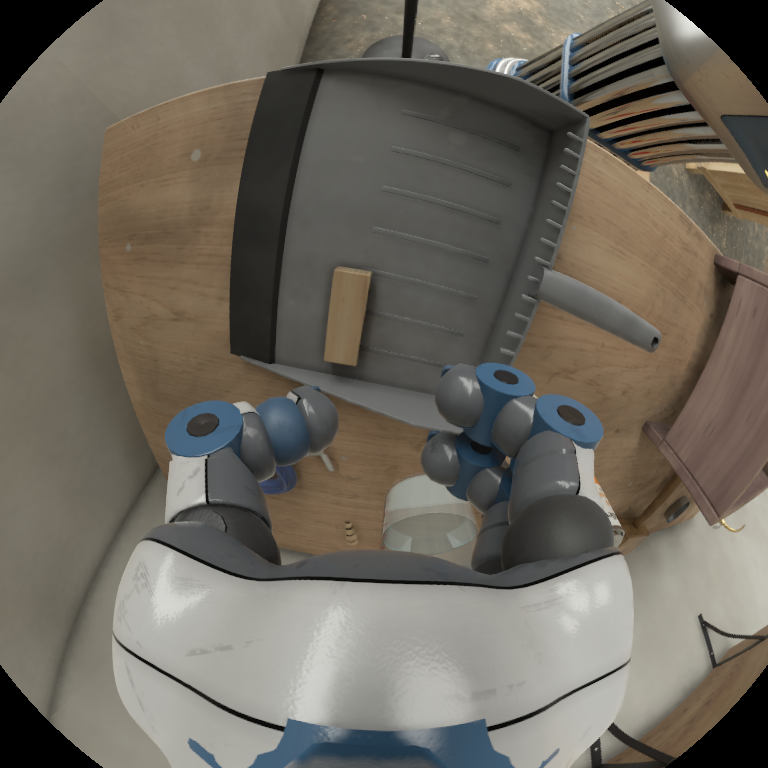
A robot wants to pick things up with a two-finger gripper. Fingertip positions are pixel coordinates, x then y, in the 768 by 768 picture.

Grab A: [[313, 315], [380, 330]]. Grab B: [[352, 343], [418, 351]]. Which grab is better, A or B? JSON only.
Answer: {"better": "A", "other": "finger_hits_object"}

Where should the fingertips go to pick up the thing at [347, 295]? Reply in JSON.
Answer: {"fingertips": [[316, 309], [379, 319]]}

